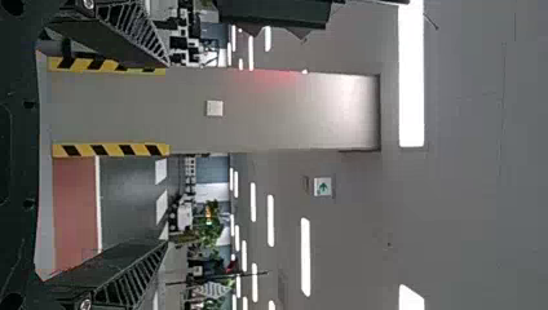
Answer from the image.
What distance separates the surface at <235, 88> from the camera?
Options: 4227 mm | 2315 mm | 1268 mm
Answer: 2315 mm
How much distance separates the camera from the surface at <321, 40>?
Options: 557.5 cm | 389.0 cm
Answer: 389.0 cm
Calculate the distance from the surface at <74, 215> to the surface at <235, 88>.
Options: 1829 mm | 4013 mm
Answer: 1829 mm
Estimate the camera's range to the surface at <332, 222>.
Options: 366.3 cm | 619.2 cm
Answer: 366.3 cm
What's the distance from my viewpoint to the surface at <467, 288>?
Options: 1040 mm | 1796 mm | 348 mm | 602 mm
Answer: 1796 mm
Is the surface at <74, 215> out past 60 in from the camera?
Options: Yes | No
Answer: Yes
